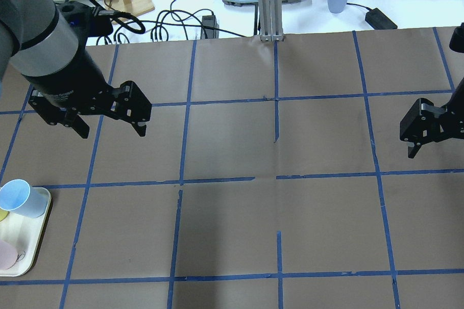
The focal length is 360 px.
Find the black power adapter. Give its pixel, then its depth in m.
(210, 28), 1.186 m
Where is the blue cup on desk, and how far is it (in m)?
(335, 6), 1.188 m
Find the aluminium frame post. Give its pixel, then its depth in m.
(270, 11), 0.970 m
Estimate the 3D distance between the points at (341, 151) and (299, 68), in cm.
29.8
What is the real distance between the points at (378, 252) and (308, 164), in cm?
26.8
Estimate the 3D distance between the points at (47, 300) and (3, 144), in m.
0.473
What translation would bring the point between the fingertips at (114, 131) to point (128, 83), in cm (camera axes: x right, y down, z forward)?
5.8, -4.9, -9.1
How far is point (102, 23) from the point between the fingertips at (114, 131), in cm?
16.8
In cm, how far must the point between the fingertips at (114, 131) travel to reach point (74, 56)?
17.2
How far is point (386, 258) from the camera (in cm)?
79.0
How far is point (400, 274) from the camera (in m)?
0.773
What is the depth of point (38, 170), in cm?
93.4
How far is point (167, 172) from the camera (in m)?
0.906
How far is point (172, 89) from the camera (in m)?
1.018
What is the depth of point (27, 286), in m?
0.803
